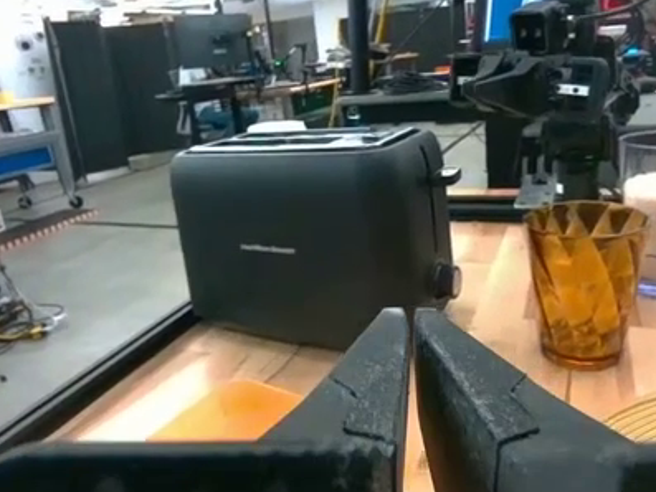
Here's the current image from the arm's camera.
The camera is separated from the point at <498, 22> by 0.9 metres.
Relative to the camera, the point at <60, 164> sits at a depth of 4.5 metres.
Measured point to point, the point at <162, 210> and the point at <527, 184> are 3.8 metres apart.
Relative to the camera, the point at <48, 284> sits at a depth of 3.1 metres.
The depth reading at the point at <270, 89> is 4.8 metres.
